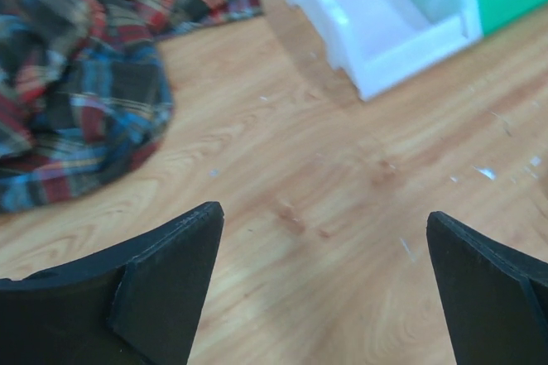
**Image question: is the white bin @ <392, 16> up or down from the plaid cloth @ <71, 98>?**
up

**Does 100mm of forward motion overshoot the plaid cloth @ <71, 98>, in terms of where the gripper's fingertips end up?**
nope

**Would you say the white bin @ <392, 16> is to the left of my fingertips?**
nope

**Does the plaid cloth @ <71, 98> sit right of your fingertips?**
nope

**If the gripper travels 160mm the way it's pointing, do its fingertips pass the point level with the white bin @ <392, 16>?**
nope

